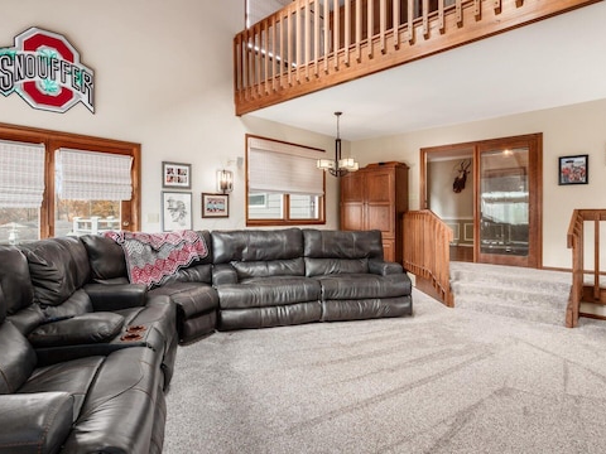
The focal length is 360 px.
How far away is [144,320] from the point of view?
242 centimetres

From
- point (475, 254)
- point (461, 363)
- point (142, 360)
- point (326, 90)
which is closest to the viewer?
point (142, 360)

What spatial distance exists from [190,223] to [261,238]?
3.98 ft

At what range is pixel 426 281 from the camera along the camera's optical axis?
5.75 metres

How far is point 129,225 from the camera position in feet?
15.0

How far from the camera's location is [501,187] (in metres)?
6.16

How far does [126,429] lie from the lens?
3.84 ft

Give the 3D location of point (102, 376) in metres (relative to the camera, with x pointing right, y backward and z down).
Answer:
(-0.92, -1.61, 0.69)

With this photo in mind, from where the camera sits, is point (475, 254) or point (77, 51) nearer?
point (77, 51)

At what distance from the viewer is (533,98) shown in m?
5.17

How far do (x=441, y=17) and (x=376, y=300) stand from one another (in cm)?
303

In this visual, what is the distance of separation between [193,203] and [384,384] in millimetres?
3740

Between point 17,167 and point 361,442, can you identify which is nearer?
point 361,442

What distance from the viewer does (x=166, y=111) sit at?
4.84 meters

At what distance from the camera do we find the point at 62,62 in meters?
3.84

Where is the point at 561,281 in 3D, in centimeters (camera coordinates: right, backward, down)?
(329, -467, 70)

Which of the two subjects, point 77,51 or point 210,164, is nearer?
point 77,51

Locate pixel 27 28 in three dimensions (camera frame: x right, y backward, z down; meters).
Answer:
(-2.85, -3.58, -2.05)

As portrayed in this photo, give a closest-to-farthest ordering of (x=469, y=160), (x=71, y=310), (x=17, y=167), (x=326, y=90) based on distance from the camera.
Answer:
(x=71, y=310) < (x=17, y=167) < (x=326, y=90) < (x=469, y=160)

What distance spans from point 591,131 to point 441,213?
430 centimetres

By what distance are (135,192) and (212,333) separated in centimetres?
217

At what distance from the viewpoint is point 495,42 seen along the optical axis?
340 cm

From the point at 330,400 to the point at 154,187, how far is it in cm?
366
